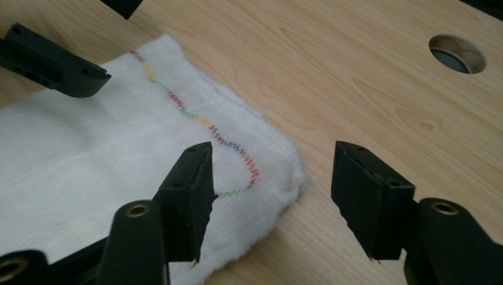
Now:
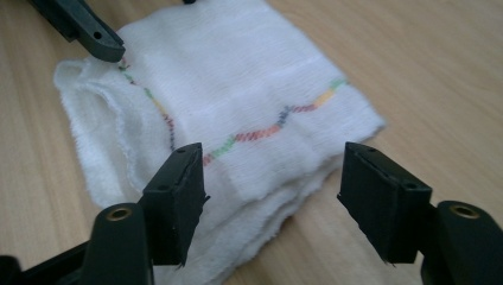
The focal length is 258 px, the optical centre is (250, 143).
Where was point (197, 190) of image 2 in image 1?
on the gripper
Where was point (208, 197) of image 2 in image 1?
moved
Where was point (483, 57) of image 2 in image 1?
[305, 89]
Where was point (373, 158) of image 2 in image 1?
on the gripper
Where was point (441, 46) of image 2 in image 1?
[265, 84]
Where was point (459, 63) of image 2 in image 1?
[281, 101]
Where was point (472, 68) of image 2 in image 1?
[294, 104]
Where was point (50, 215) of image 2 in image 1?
out of view
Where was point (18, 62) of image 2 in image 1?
out of view
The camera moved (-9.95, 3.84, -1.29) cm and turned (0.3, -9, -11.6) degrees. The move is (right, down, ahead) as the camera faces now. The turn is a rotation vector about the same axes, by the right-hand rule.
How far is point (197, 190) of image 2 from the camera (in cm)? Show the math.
Same point in image 1: it moves with the camera, so can't triangulate
Estimated depth ~ 8.6 cm
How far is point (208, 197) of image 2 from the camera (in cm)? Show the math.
Same point in image 1: it moved, so can't triangulate
Estimated depth ~ 11.2 cm
